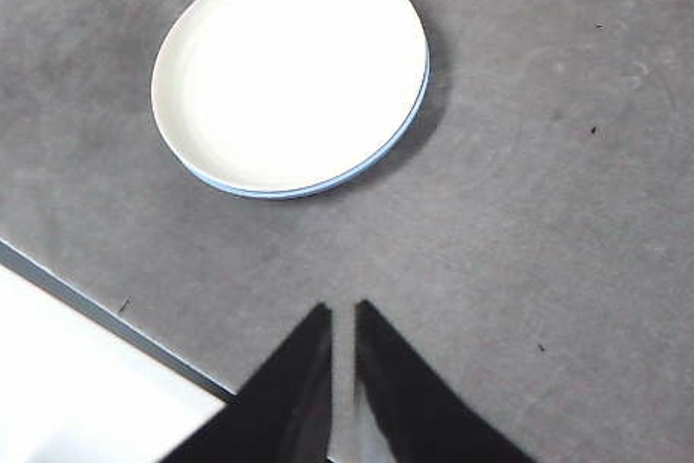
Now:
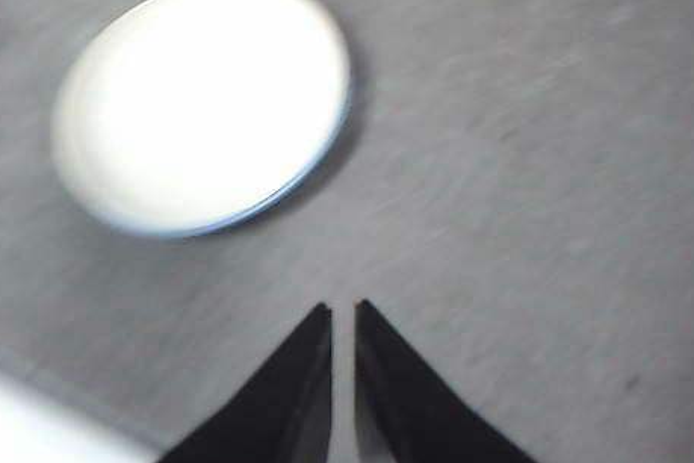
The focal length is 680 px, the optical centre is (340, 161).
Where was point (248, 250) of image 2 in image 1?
[323, 222]
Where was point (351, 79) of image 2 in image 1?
[431, 64]
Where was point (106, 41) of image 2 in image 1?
[198, 9]
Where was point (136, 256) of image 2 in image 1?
[215, 218]
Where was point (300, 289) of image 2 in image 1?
[372, 263]
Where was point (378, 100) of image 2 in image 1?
[461, 86]
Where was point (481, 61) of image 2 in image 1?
[569, 54]
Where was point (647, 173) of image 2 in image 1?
out of view
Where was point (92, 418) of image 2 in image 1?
[166, 366]
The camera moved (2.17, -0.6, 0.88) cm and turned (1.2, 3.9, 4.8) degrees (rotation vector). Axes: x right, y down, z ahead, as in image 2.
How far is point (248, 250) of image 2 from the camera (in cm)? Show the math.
Same point in image 1: (323, 222)
Lens distortion: small
Corrected for the turn = (323, 222) rotated by (-1.2, -3.9, -4.8) degrees = (282, 240)
Shift in x = 282 − 248 = 34 px
Pixels from centre = 282 − 340 = -58 px
Depth = (focal length × move right − pixels from centre × move ahead) ÷ shift = (680 × 2.17 − (-58) × 0.88) ÷ 34 = (1475.6 − (-51.04)) ÷ 34 = 1526.64 ÷ 34 = 44.9 cm
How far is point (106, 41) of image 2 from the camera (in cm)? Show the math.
Same point in image 1: (198, 9)
Lens distortion: small
Corrected for the turn = (198, 9) rotated by (-1.2, -3.9, -4.8) degrees = (138, 36)
Shift in x = 138 − 106 = 32 px
Pixels from centre = 138 − 340 = -202 px
Depth = (focal length × move right − pixels from centre × move ahead) ÷ shift = (680 × 2.17 − (-202) × 0.88) ÷ 32 = (1475.6 − (-177.76)) ÷ 32 = 1653.36 ÷ 32 = 51.7 cm
